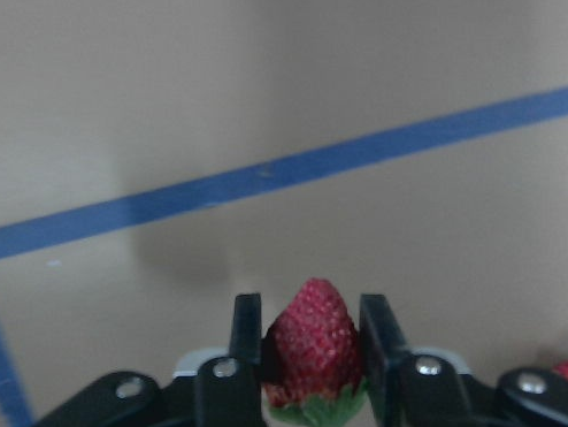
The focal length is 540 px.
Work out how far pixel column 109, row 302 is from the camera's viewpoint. 16.6 centimeters
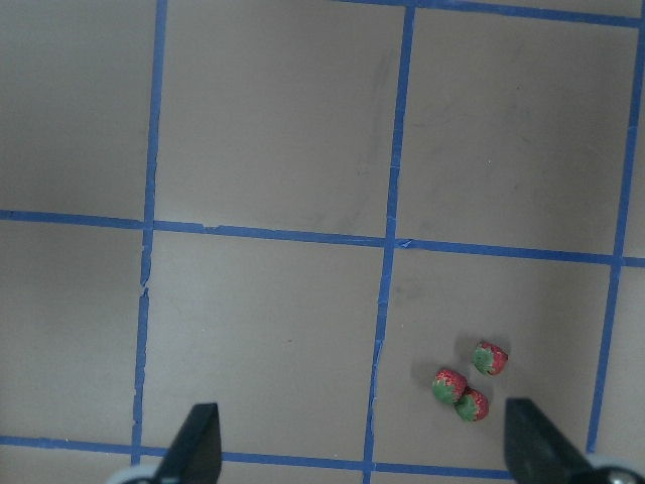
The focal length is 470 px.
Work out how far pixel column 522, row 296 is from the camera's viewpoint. 48.2 centimeters
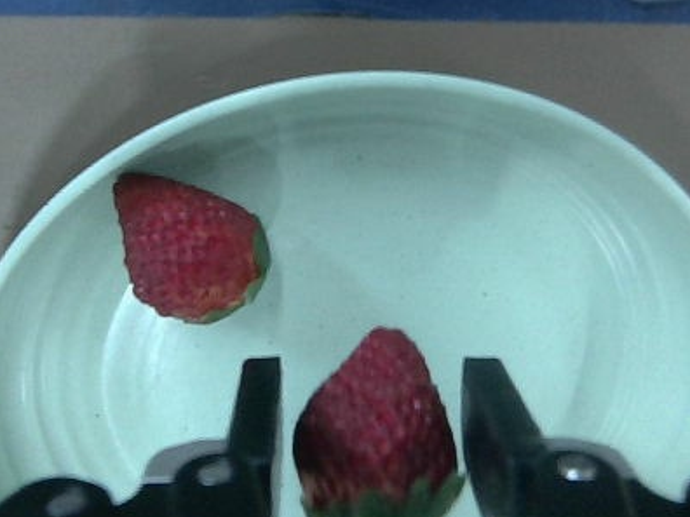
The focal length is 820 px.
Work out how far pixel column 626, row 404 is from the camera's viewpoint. 23.2 centimeters
